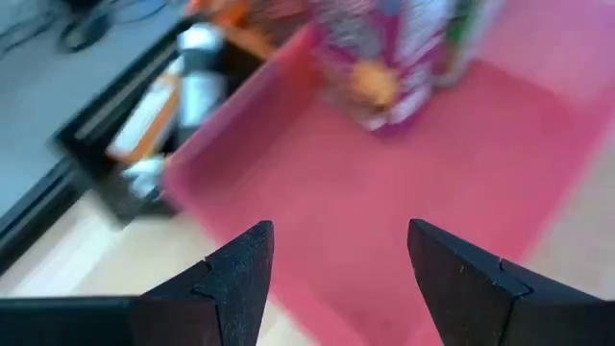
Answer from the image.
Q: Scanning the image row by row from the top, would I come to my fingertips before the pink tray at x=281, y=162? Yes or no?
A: No
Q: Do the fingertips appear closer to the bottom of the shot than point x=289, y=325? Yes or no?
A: No
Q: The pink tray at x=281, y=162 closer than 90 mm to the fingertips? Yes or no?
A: No
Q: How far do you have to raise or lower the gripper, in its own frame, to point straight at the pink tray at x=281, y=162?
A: Down 20 mm
